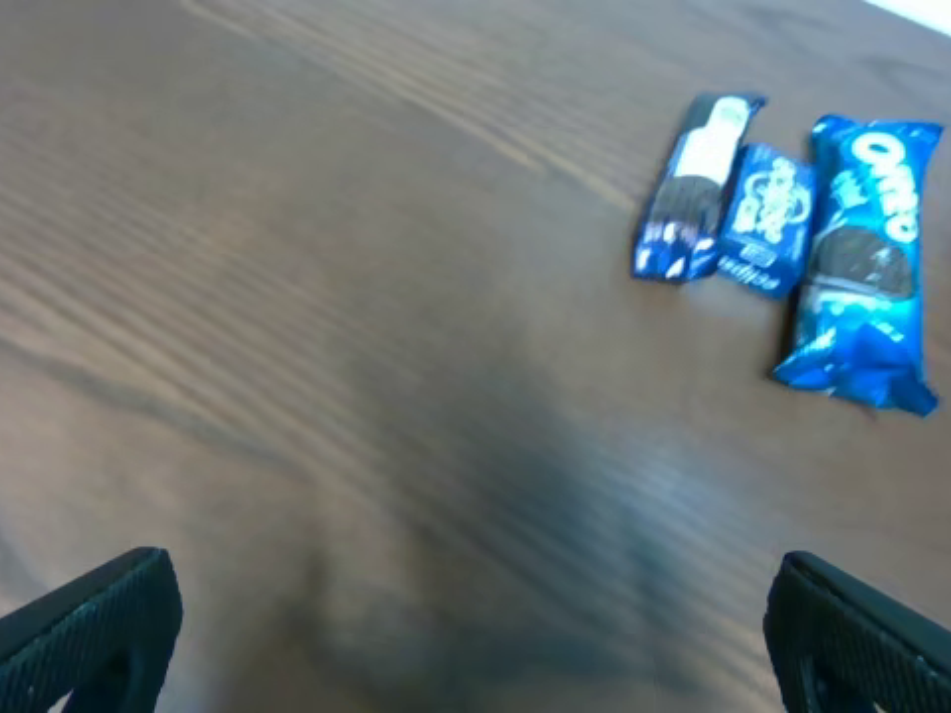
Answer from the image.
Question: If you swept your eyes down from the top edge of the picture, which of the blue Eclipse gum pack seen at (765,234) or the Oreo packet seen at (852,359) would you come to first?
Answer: The blue Eclipse gum pack

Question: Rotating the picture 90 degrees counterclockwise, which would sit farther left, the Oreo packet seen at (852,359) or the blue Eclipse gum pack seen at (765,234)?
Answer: The blue Eclipse gum pack

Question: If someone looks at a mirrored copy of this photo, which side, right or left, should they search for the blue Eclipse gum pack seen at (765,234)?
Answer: Left

